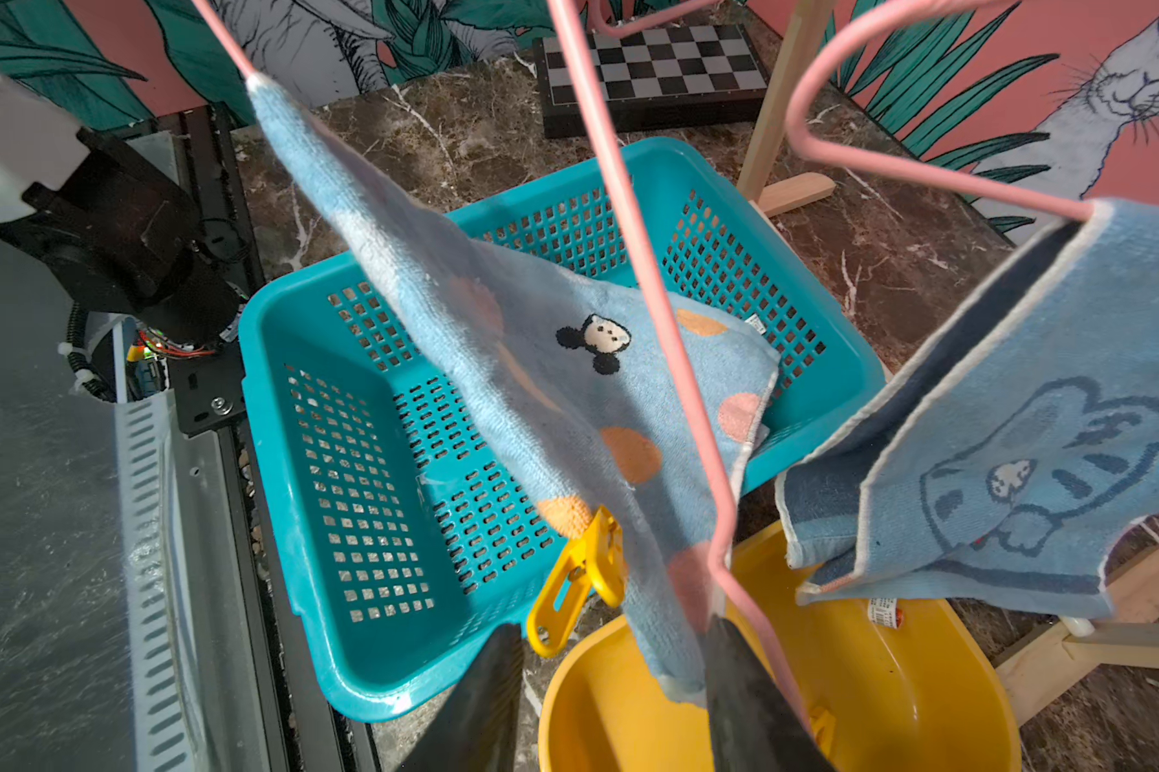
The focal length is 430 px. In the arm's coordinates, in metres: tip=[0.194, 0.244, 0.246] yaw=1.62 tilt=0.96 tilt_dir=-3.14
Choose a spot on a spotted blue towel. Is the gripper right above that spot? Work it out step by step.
Spotted blue towel: pixel (563, 372)
Going straight down, the gripper lands at: (592, 647)
Error right in the picture ≈ -0.022 m
Error up in the picture ≈ 0.140 m
Picture right, in the arm's axes = (cos(yaw), sin(yaw)) = (cos(1.62), sin(1.62)) = (-0.049, 0.999)
Picture up, in the arm's axes = (-sin(yaw), cos(yaw)) = (-0.999, -0.049)
Move = error right · picture right + error up · picture up = -0.022 · (-0.049, 0.999) + 0.140 · (-0.999, -0.049) = (-0.139, -0.029) m
Goal = tip + move = (0.194, 0.244) + (-0.139, -0.029) = (0.055, 0.215) m
Length of the move = √((-0.139)² + (-0.029)²) = 0.142 m
Lined up (within 0.02 m)? 0.142 ≥ 0.02, so no
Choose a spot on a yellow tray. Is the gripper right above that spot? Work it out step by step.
Yellow tray: pixel (934, 701)
Going straight down, the gripper lands at: (592, 647)
Error right in the picture ≈ 0.216 m
Error up in the picture ≈ -0.027 m
Picture right, in the arm's axes = (cos(yaw), sin(yaw)) = (cos(1.62), sin(1.62)) = (-0.049, 0.999)
Picture up, in the arm's axes = (-sin(yaw), cos(yaw)) = (-0.999, -0.049)
Move = error right · picture right + error up · picture up = 0.216 · (-0.049, 0.999) + (-0.027) · (-0.999, -0.049) = (0.016, 0.217) m
Goal = tip + move = (0.194, 0.244) + (0.016, 0.217) = (0.210, 0.461) m
Length of the move = √(0.016² + 0.217²) = 0.218 m
Lined up (within 0.02 m)? 0.218 ≥ 0.02, so no
